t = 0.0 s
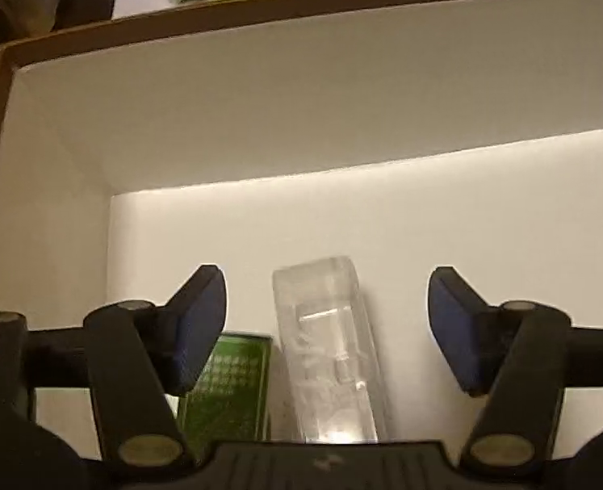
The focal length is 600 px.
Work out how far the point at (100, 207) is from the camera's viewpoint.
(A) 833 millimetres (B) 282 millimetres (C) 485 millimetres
(B)

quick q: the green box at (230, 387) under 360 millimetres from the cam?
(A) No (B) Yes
(B)

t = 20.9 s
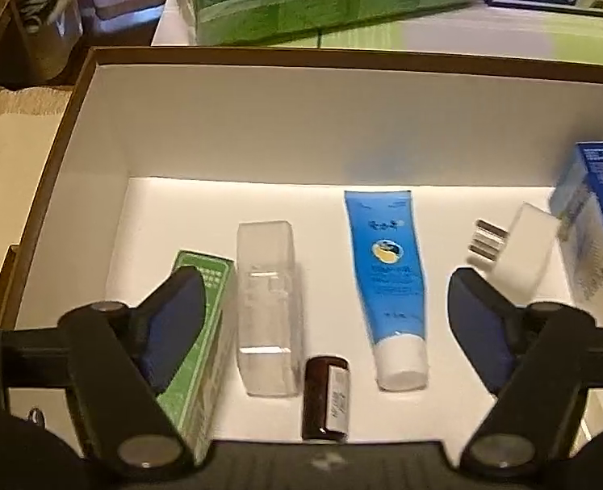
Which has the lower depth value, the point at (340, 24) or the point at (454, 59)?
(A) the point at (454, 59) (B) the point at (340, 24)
(A)

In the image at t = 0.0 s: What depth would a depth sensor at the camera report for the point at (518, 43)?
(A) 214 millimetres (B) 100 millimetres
(A)

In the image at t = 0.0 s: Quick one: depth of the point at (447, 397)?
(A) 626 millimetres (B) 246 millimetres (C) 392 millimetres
(B)

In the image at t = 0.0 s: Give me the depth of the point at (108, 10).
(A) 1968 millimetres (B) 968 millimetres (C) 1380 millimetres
(C)

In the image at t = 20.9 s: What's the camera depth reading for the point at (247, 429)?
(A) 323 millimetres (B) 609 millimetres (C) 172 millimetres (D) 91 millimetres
(A)

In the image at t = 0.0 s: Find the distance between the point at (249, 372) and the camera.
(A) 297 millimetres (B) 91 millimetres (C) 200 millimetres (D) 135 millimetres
(C)

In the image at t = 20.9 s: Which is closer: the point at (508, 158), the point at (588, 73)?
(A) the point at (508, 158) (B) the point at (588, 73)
(B)

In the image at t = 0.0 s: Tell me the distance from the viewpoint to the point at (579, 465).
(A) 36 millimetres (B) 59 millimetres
(B)

